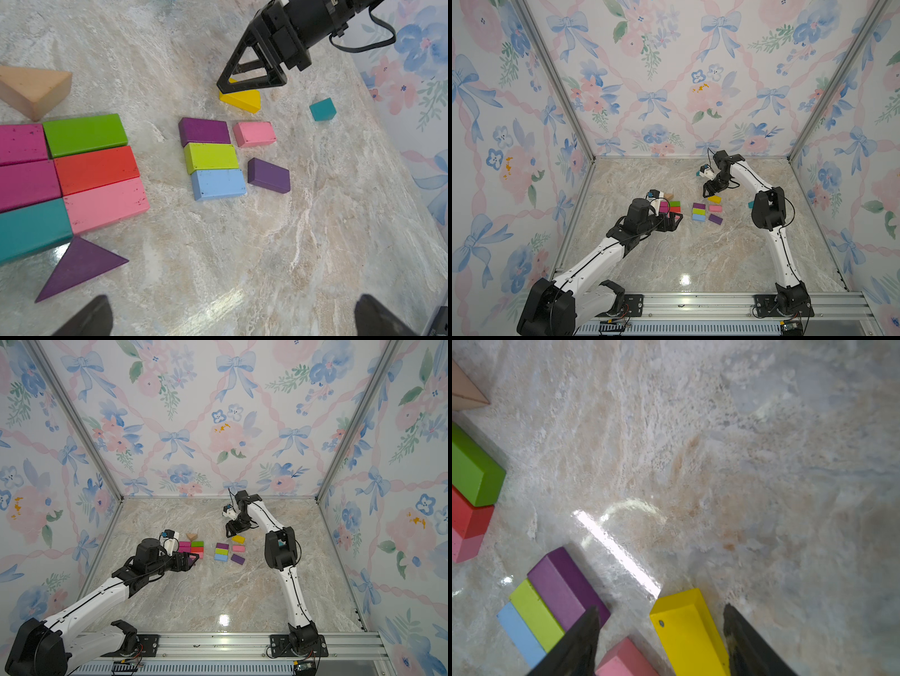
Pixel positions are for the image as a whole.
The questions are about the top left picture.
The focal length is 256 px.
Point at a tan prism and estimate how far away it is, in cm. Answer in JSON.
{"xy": [28, 88], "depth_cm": 19.3}
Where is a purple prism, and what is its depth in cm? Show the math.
Position in the image: (77, 267)
Edge pixels: (67, 248), (82, 282)
Size in pixels = sqrt((82 - 67)^2 + (282 - 248)^2) = 37 px
Real size ≈ 2.4 cm
Distance = focal length * real size / size in pixels = 256 * 2.4 / 37 = 16.6 cm
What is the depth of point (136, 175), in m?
0.230
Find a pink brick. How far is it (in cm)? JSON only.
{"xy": [254, 133], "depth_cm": 33.7}
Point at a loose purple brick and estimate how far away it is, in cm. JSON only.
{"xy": [268, 174], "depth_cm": 32.4}
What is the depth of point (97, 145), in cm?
22.0
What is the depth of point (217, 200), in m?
0.286
